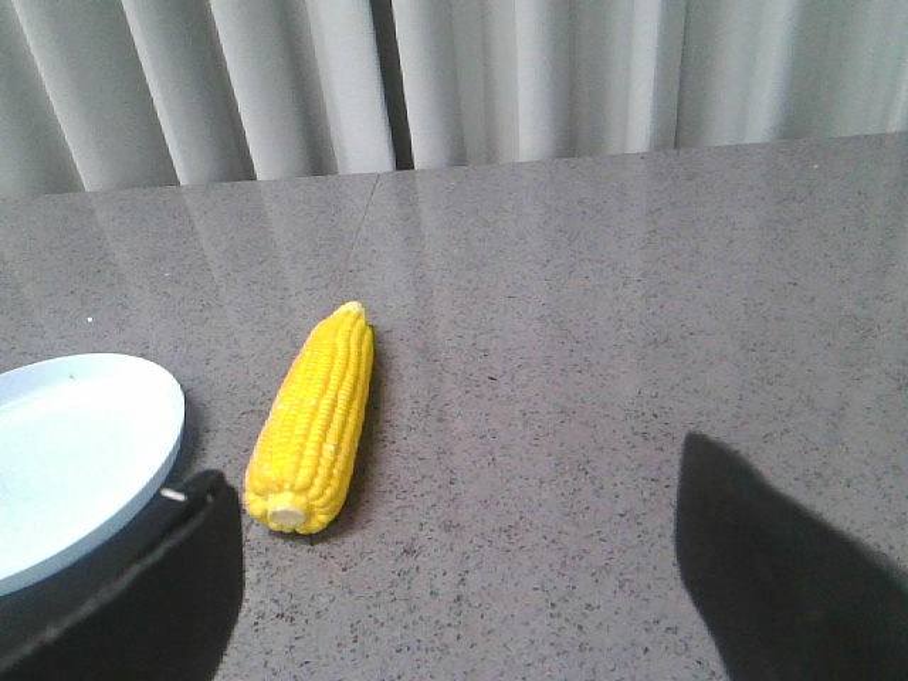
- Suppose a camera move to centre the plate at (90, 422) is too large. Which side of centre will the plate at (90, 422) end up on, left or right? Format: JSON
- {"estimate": "right"}
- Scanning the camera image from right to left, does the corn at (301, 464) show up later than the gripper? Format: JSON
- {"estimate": "yes"}
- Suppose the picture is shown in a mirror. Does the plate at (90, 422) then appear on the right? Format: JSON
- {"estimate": "yes"}
